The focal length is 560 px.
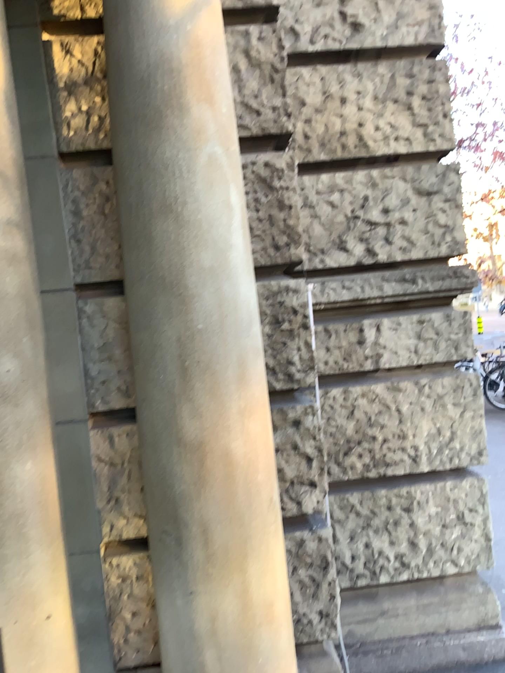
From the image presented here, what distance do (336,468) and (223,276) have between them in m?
1.44

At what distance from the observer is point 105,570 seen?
2.20 m

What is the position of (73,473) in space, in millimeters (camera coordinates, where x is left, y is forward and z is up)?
(685, 2168, -555)

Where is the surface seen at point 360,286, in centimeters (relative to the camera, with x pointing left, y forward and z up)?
(-51, 265, 20)

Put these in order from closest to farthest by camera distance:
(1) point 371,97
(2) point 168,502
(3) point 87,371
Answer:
(2) point 168,502
(3) point 87,371
(1) point 371,97

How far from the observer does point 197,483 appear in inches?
61.7

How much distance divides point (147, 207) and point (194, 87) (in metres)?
0.37

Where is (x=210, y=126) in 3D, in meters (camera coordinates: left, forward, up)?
(0.12, 1.62, 0.59)

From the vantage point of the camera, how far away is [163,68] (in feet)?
5.20

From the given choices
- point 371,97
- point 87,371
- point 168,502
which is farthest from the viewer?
point 371,97

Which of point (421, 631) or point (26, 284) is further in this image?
point (421, 631)

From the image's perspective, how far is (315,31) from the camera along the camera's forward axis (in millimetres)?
2666

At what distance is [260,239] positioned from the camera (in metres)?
2.24

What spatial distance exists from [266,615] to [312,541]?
0.70m

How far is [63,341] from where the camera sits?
85.3 inches

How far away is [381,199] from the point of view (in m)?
2.69

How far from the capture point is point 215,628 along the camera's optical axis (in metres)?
1.57

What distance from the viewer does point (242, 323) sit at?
5.40ft

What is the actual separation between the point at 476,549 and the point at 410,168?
187 cm

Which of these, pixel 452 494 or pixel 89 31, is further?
pixel 452 494

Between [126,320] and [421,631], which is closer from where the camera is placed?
[126,320]

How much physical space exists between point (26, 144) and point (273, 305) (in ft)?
3.60

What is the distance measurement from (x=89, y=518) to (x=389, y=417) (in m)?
1.42
